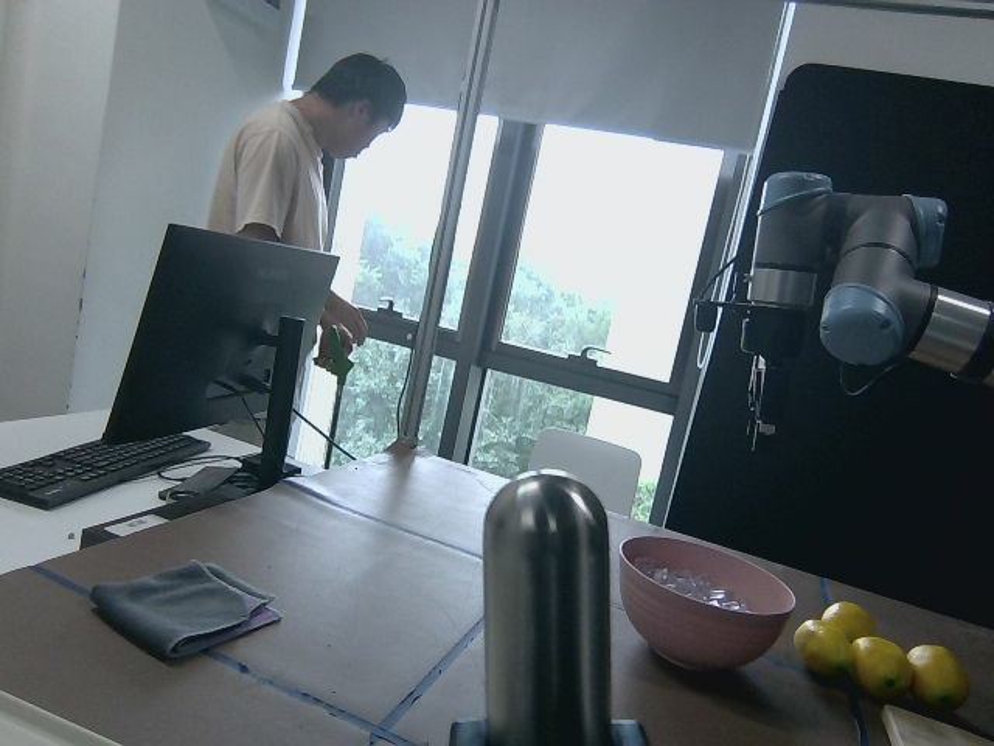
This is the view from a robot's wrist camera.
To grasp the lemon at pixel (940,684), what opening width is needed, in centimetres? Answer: 5.6 cm.
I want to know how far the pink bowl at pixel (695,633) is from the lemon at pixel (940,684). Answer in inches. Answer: 11.9 in.
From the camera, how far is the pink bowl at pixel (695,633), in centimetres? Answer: 73.8 cm.
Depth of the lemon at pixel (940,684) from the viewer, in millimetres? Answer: 791 mm.
